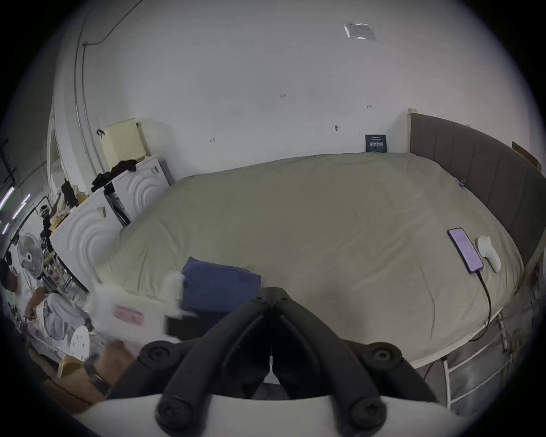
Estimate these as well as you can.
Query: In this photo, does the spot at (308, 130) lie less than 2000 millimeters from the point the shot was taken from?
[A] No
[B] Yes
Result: B
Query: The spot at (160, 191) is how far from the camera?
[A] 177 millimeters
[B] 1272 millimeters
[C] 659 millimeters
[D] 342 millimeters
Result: B
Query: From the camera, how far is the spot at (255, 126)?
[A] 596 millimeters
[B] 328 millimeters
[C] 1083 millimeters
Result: C
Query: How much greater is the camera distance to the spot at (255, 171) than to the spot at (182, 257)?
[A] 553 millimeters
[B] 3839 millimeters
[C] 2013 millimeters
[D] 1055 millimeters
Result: A
